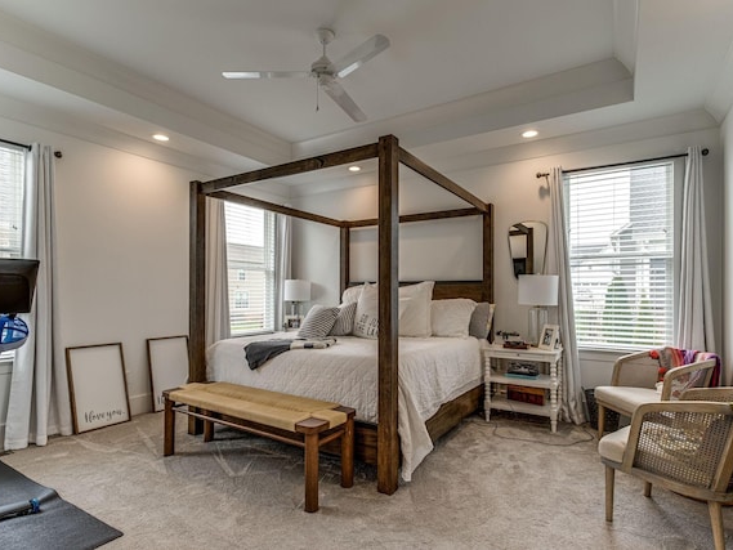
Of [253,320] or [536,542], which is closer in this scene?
[536,542]

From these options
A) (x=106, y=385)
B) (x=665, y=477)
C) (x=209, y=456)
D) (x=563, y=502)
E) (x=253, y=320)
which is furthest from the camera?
(x=253, y=320)

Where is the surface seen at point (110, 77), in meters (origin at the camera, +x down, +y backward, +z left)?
(-1.56, -3.36, 2.03)

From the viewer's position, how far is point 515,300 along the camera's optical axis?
4.23m

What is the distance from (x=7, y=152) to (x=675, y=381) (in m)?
5.28

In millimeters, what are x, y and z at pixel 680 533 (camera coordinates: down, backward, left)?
(1256, -2000, -1525)

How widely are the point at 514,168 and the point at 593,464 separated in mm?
2791

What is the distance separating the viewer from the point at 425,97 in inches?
149

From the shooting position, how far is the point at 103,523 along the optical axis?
2.14 meters

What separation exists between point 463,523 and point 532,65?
3.19 meters

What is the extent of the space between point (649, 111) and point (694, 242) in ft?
3.73

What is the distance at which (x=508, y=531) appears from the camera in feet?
6.71

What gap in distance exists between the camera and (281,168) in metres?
2.93

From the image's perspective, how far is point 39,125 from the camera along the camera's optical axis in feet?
11.3

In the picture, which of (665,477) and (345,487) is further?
(345,487)

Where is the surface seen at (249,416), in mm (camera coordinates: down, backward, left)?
(851, -2528, 702)

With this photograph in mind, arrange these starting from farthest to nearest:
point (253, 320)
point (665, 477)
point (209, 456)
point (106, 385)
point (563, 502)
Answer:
1. point (253, 320)
2. point (106, 385)
3. point (209, 456)
4. point (563, 502)
5. point (665, 477)

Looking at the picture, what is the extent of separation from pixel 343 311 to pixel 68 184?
263cm

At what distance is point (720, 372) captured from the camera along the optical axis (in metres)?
3.07

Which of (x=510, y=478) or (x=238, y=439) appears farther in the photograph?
(x=238, y=439)

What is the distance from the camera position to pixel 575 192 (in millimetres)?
3987

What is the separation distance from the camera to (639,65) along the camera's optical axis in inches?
108

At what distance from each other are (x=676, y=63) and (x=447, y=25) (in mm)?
1514
